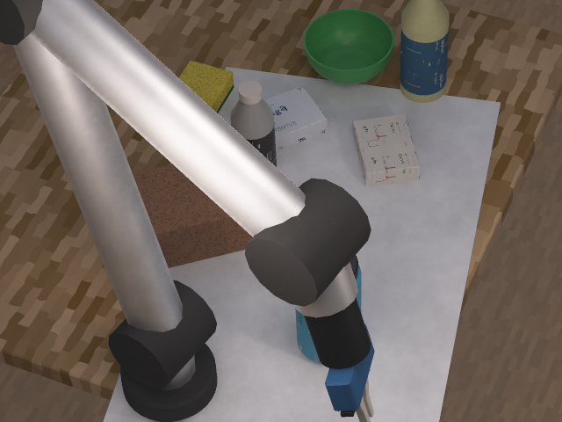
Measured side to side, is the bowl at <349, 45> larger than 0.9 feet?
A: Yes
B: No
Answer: B
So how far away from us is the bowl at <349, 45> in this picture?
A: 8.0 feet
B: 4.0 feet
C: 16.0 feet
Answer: A
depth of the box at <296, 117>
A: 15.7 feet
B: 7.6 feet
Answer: B
